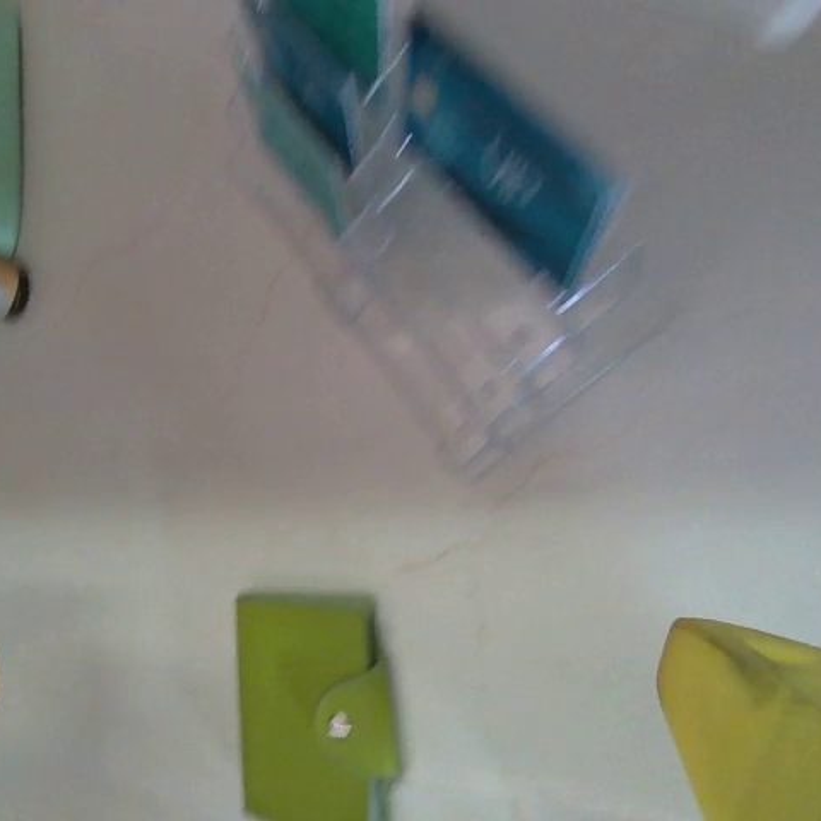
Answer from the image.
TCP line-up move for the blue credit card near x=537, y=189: 5.7 cm to the right, 4.4 cm up
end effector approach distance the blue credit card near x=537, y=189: 12.1 cm
